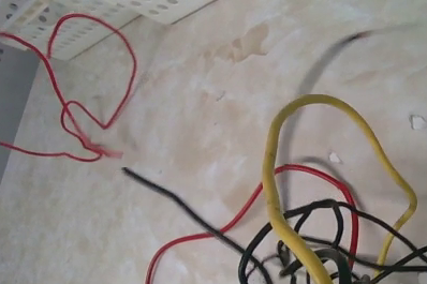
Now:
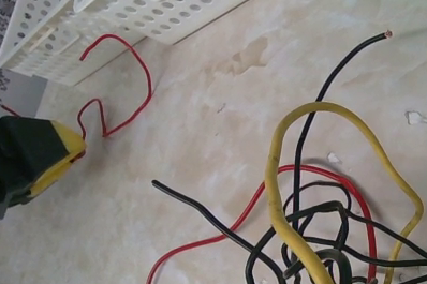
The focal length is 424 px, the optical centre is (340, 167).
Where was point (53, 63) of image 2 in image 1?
[47, 37]
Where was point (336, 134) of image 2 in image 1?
[337, 132]
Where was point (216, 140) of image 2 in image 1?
[215, 130]
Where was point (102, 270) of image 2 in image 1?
[102, 253]
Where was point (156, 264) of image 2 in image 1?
[156, 253]
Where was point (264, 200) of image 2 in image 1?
[264, 196]
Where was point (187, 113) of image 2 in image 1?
[185, 98]
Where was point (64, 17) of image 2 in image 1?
out of view
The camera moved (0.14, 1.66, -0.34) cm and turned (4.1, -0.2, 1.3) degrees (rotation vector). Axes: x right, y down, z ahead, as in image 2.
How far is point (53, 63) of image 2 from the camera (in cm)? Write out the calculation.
Match in image 1: (47, 37)
Lens distortion: too large to triangulate
Depth ~ 49.3 cm
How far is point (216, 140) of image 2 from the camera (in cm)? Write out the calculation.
Match in image 1: (215, 130)
Lens distortion: small
With the camera's turn undone = (215, 130) rotated by (-4.1, 0.2, -1.3) degrees = (217, 163)
Parallax in y = 163 - 140 = 23 px
Pixels from centre = 163 - 167 = -4 px
Depth = (focal length * move down - pixels from centre * move ahead) / parallax = (424 * 1.66 - (-4) * (-0.34)) / 23 = (703.84 - 1.36) / 23 = 702.48 / 23 = 30.5 cm
